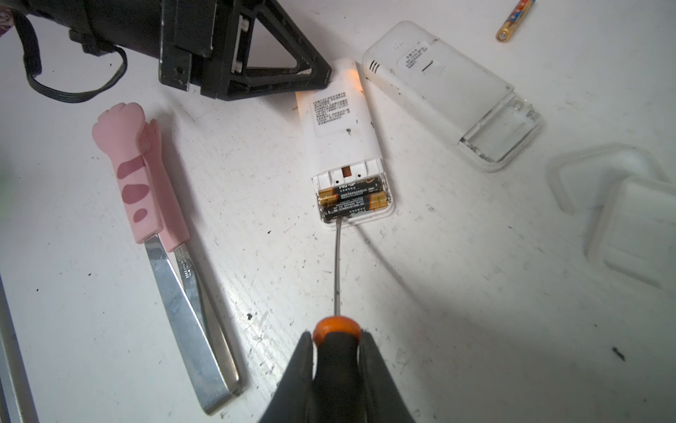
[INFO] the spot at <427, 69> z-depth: 0.17m.
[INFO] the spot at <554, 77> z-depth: 0.17m.
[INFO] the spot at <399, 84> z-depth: 0.17m.
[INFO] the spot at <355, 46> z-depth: 0.21m.
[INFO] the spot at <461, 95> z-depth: 0.16m.
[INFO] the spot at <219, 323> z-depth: 0.16m.
